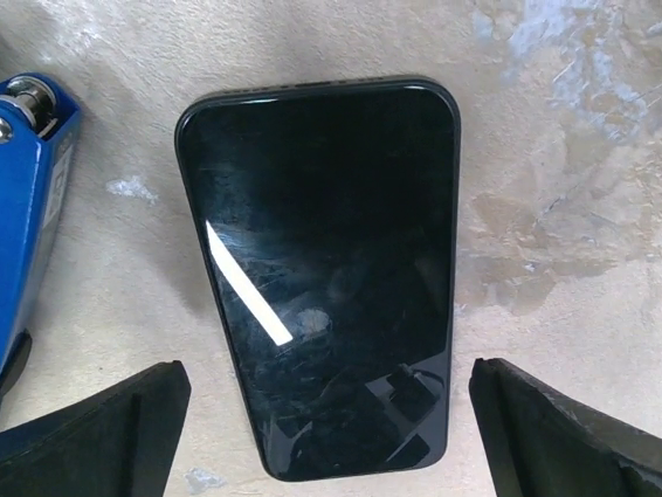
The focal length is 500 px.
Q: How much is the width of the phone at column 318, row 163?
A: 71 millimeters.
